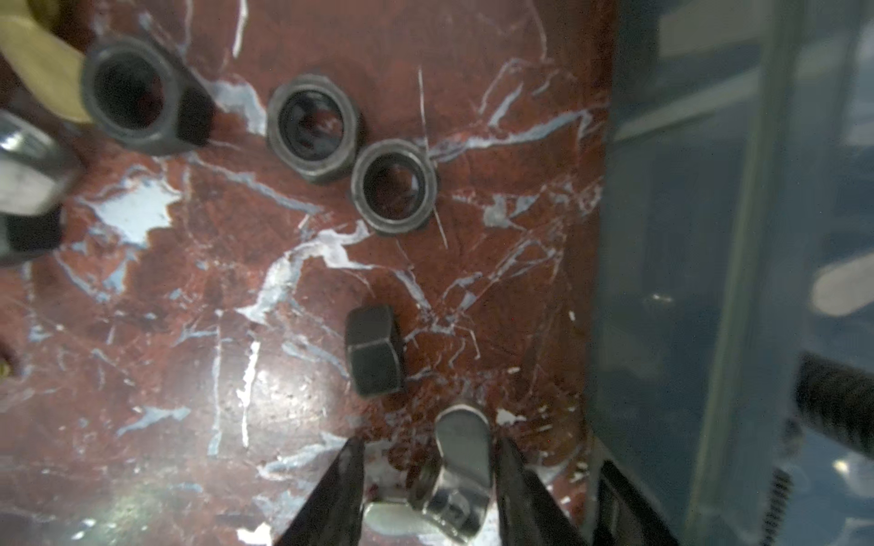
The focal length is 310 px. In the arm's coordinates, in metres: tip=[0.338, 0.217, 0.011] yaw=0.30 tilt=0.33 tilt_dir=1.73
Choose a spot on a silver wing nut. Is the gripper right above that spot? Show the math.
Silver wing nut: pixel (461, 449)
Going straight down, the gripper lands at: (430, 449)
Offset right in the image ≈ 0.008 m
Offset up in the image ≈ 0.006 m
Image right, in the arm's axes = (cos(yaw), sin(yaw)) = (cos(0.30), sin(0.30)) = (0.955, 0.296)
Image up, in the arm's axes = (-sin(yaw), cos(yaw)) = (-0.296, 0.955)
Move = offset right × image right + offset up × image up = 0.008 × (0.955, 0.296) + 0.006 × (-0.296, 0.955) = (0.006, 0.008) m
New position = tip + move = (0.338, 0.217) + (0.006, 0.008) = (0.344, 0.225) m
Length of the move = √(0.006² + 0.008²) = 0.010 m
Lined up (within 0.02 m)? 0.010 < 0.02, so yes
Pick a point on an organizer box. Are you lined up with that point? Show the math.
Organizer box: pixel (663, 283)
Going straight down, the gripper lands at: (430, 449)
Offset right in the image ≈ 0.047 m
Offset up in the image ≈ 0.054 m
Image right, in the arm's axes = (cos(yaw), sin(yaw)) = (cos(0.30), sin(0.30)) = (0.955, 0.296)
Image up, in the arm's axes = (-sin(yaw), cos(yaw)) = (-0.296, 0.955)
Move = offset right × image right + offset up × image up = 0.047 × (0.955, 0.296) + 0.054 × (-0.296, 0.955) = (0.029, 0.065) m
New position = tip + move = (0.338, 0.217) + (0.029, 0.065) = (0.367, 0.282) m
Length of the move = √(0.029² + 0.065²) = 0.071 m
Lined up (within 0.02 m)? 0.071 ≥ 0.02, so no
